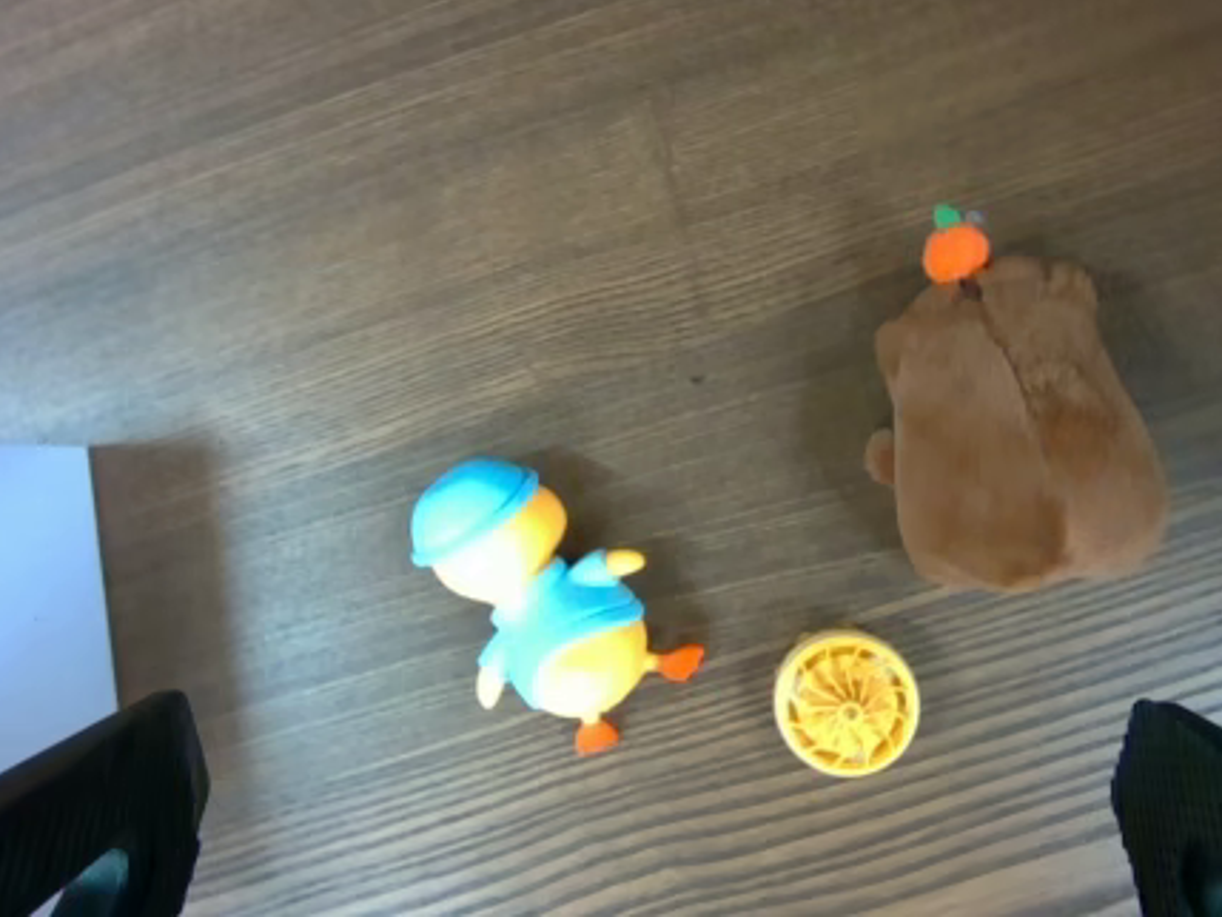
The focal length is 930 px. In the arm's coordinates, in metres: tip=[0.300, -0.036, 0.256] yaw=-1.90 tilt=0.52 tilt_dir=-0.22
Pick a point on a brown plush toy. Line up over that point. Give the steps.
Brown plush toy: pixel (1012, 451)
Where the gripper would land: (713, 549)
Error right in the picture: about 0.090 m
Error up in the picture: about 0.036 m
Picture right, in the arm's axes = (cos(yaw), sin(yaw)) = (cos(-1.90), sin(-1.90)) = (-0.323, -0.946)
Picture up, in the arm's axes = (-sin(yaw), cos(yaw)) = (0.946, -0.323)
Move = error right * picture right + error up * picture up = 0.090 * (-0.323, -0.946) + 0.036 * (0.946, -0.323) = (0.005, -0.097) m
New position = tip + move = (0.300, -0.036) + (0.005, -0.097) = (0.305, -0.133) m
Distance to move = sqrt(0.005^2 + (-0.097)^2) = 0.097 m
Lined up before moving (within 0.02 m)? 0.097 >= 0.02, so no
